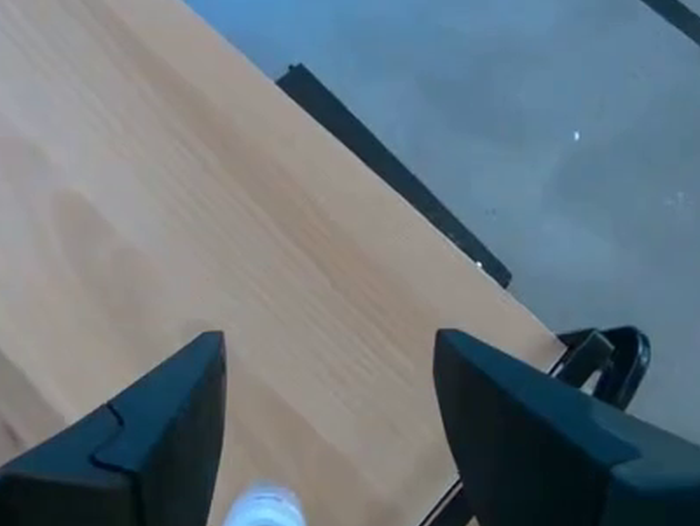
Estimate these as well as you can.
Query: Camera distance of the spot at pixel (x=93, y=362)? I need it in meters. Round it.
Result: I'd say 0.26 meters.
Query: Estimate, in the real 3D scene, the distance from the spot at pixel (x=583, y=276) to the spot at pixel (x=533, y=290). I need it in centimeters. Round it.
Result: The distance is about 12 centimeters.
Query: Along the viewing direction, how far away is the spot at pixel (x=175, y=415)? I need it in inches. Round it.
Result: Roughly 3 inches.
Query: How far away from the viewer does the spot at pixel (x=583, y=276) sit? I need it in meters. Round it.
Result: Around 1.35 meters.
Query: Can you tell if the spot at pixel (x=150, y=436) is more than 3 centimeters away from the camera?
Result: yes
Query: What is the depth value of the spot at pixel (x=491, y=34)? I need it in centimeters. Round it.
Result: The depth is 148 centimeters.
